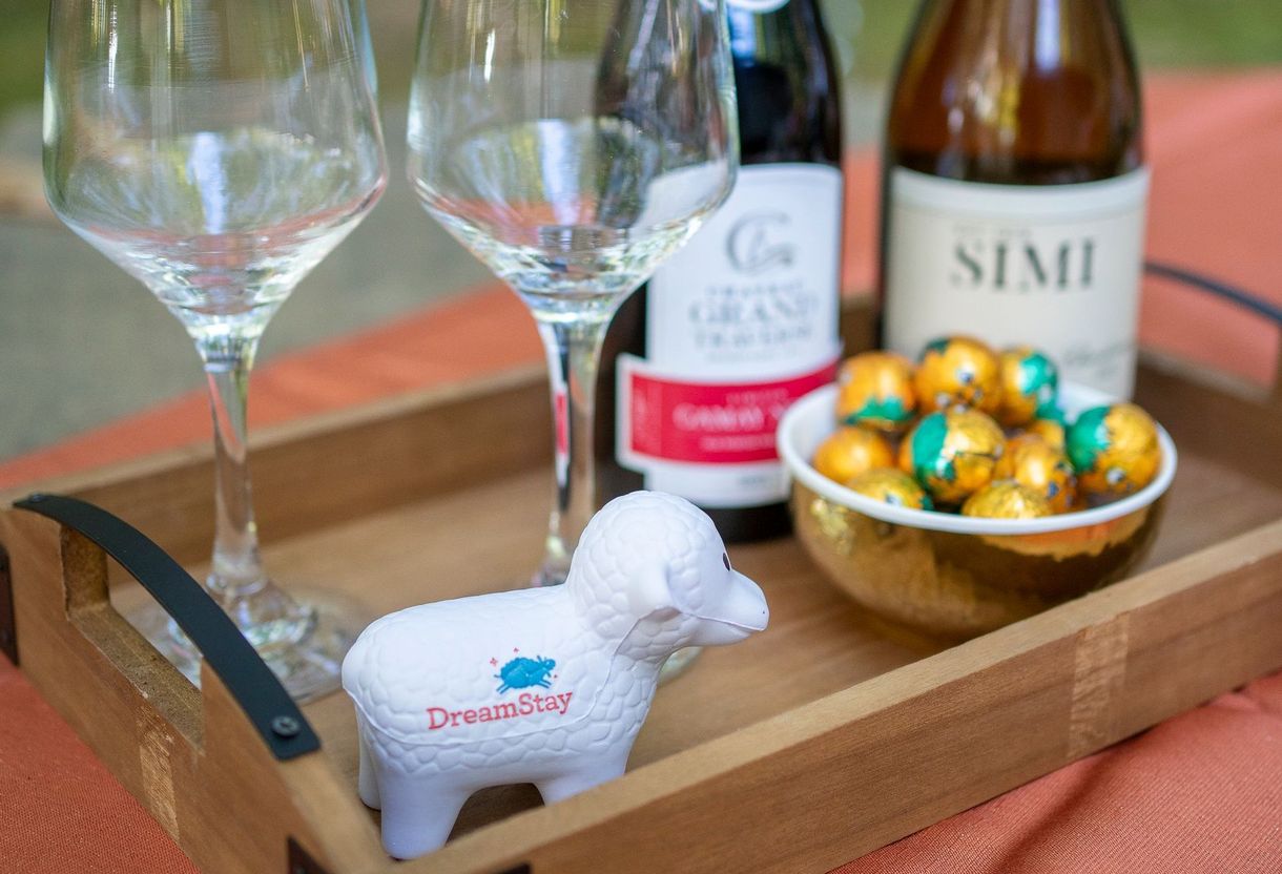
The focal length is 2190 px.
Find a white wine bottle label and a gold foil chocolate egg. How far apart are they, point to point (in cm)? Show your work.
White wine bottle label: pixel (736, 338), depth ≈ 70.4 cm
Gold foil chocolate egg: pixel (953, 453), depth ≈ 62.9 cm
Difference across the image ≈ 6.9 cm
Depth difference = 70.4 − 62.9 = 7.5 cm
Straight-line distance = √(difference across the image² + depth difference²) = √(6.9² + 7.5²) = 10.2 cm
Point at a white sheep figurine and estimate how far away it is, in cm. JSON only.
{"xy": [539, 669], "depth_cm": 53.3}
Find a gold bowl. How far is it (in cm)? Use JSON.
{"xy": [959, 549], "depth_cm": 61.3}
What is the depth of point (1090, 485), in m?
0.651
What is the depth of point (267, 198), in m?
0.606
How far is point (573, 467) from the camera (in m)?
0.658
